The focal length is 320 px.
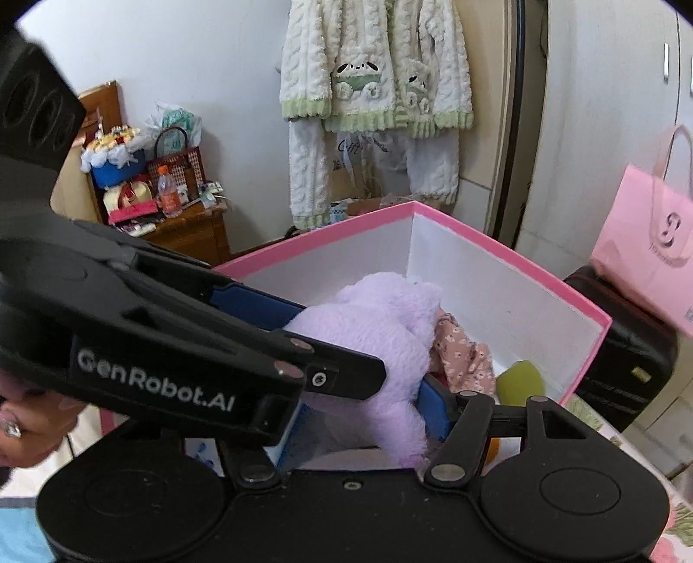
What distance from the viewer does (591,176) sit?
58.1 cm

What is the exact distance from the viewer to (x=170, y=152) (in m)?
0.948

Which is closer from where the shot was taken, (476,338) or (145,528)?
(145,528)

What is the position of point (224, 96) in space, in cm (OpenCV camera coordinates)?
(-51.1, -84.3, 101.6)

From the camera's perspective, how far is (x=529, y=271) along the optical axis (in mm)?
215

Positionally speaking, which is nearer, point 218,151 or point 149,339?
point 149,339

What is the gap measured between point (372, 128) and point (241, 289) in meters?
0.744

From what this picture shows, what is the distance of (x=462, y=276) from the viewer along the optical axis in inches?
10.90

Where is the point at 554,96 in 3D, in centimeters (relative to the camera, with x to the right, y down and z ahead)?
(50.0, -52.0, 55.0)

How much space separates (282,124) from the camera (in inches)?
47.88

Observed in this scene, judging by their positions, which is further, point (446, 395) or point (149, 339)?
point (446, 395)

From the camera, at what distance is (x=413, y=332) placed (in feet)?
0.502

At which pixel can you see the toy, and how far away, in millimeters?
(381, 341), 139 millimeters

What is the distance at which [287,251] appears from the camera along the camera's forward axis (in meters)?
0.235

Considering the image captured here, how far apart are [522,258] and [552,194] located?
26.64 inches

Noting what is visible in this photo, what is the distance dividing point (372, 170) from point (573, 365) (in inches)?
52.88

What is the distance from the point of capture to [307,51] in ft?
1.873

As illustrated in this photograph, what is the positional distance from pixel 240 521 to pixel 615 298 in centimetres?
78.6
